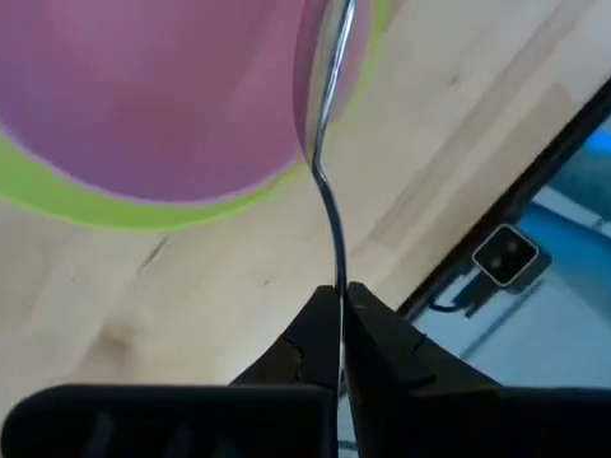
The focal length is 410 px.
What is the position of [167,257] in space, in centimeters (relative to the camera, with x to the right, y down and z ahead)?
(-9.9, 2.1, 29.4)

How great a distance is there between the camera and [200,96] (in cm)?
23.8

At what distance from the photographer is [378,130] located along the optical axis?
0.299 metres

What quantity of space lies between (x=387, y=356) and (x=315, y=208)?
0.251 metres

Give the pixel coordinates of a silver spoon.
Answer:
(329, 192)

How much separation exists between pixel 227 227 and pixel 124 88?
11.4 cm

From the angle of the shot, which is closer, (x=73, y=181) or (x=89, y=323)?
(x=73, y=181)

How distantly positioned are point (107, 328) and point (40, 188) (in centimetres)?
12.2

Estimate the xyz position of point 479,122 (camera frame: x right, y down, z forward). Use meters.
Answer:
(0.137, -0.084, 0.327)

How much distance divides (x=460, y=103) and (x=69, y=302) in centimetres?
31.8

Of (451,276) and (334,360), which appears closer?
(334,360)

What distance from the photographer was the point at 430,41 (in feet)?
0.909

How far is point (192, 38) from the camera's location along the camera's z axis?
0.741 ft

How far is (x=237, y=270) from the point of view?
0.321 m

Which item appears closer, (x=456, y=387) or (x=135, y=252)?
(x=456, y=387)

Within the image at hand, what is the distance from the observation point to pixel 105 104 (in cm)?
22.2

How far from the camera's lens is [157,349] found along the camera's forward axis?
33.5 cm

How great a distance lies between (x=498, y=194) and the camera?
37.7 centimetres
